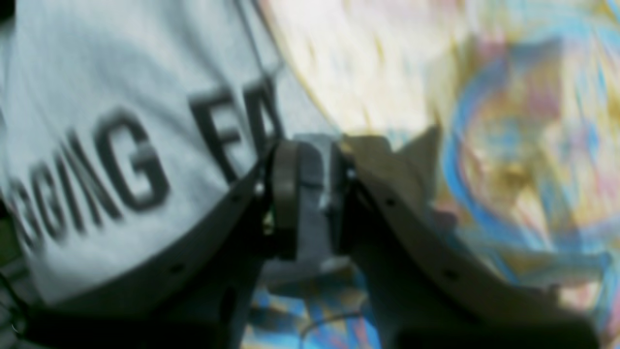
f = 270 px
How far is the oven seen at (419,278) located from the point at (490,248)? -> no oven visible
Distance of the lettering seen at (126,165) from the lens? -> about 0.140 m
